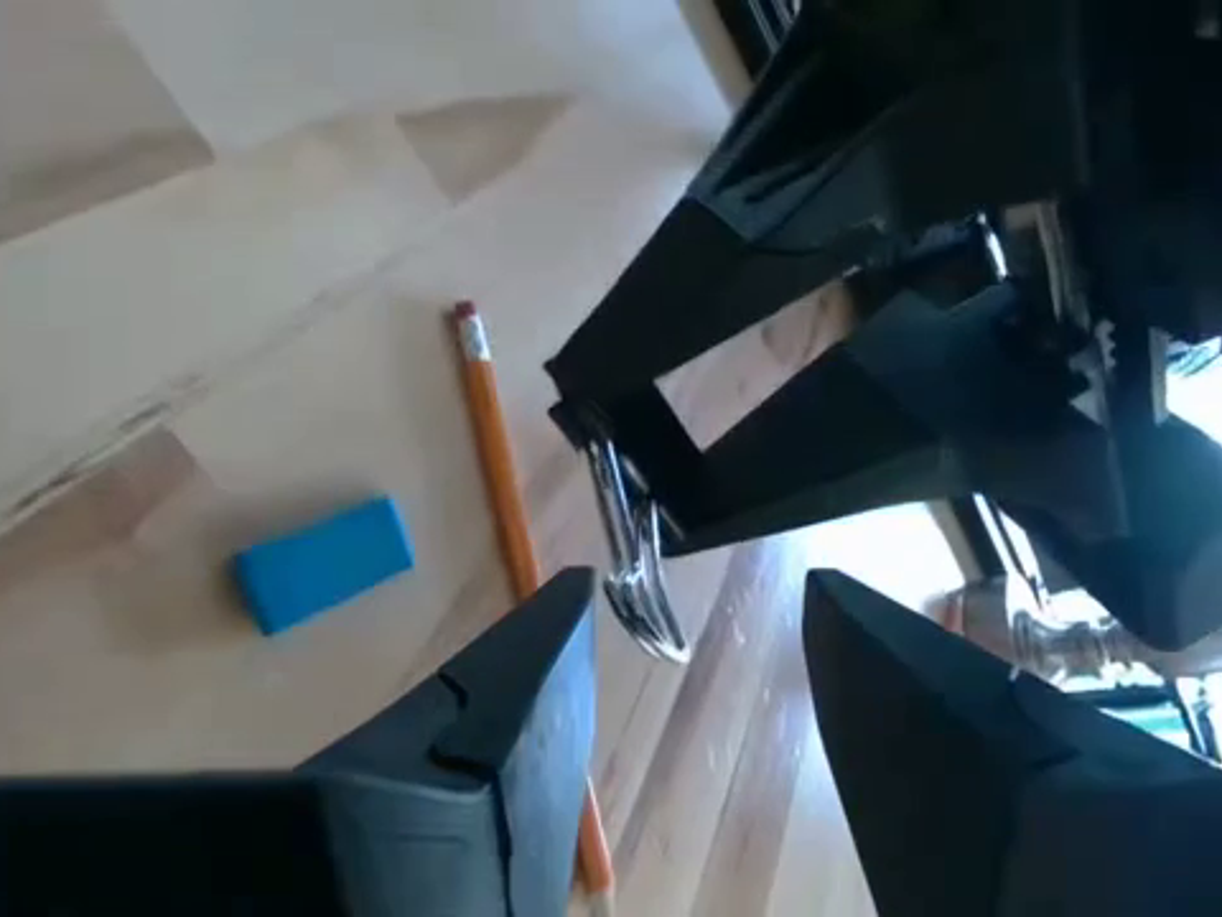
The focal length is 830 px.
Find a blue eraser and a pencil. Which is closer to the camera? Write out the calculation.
Blue eraser: pixel (304, 571), depth ~ 18.2 cm
Pencil: pixel (469, 322), depth ~ 25.2 cm
Comparison: 18.2 < 25.2
Closer: blue eraser
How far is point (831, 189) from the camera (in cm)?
11.4
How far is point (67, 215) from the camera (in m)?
0.164
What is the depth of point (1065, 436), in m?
0.133
